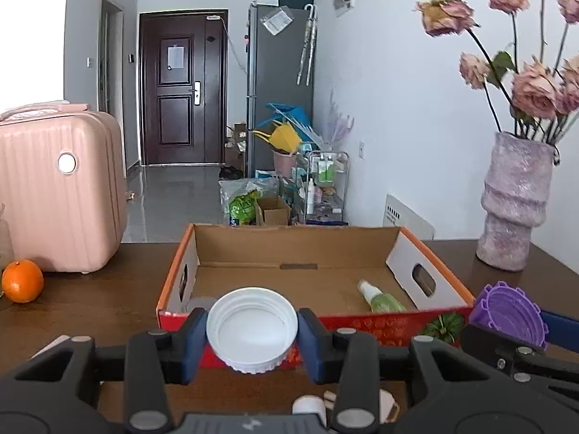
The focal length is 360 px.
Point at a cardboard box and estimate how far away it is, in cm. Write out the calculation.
Location: (273, 212)
Endpoints: (256, 211), (290, 211)
Apparent span = 290 − 256 = 34 px
True span ≈ 22.3 cm
Depth = focal length × true span / apparent span = 360 × 22.3 / 34 = 236.1 cm
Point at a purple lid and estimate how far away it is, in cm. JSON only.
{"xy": [504, 308], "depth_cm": 16.4}
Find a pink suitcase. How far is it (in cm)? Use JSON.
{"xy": [49, 161], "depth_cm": 40.9}
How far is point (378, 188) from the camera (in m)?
1.644
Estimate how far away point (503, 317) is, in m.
0.162
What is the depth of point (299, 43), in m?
2.682
